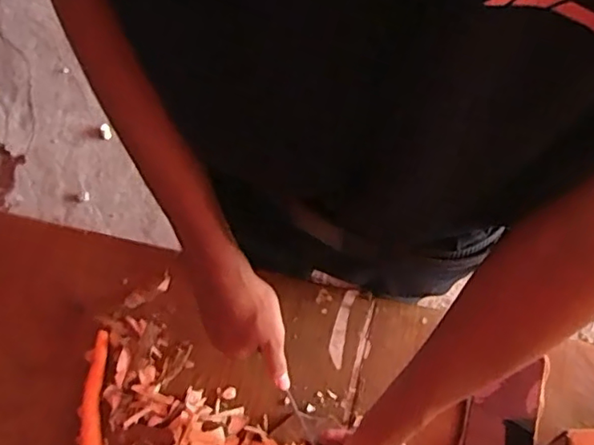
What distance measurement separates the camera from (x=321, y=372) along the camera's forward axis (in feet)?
2.061

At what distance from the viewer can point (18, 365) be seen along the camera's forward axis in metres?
0.647

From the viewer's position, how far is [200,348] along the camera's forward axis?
25.18 inches

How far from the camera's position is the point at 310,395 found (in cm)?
62.2

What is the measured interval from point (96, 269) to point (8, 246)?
11.0cm

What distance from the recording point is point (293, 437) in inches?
23.46

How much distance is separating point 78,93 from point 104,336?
1174mm

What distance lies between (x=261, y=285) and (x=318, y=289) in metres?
0.161

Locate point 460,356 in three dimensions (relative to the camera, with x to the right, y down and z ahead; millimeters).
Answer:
(108, 89, 369)

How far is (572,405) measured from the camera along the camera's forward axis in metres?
0.597

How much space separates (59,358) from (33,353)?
0.099 ft

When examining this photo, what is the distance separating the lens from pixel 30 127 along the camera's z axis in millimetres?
1562

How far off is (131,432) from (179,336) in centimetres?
11.2

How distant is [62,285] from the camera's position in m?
0.666

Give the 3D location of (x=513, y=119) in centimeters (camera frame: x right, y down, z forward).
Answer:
(11.8, -5.5, 30.9)

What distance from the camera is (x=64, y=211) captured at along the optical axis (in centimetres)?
151.9

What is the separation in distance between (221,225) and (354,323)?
0.247 metres

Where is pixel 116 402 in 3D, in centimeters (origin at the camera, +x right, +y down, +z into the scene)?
(-19.2, 19.3, 61.5)
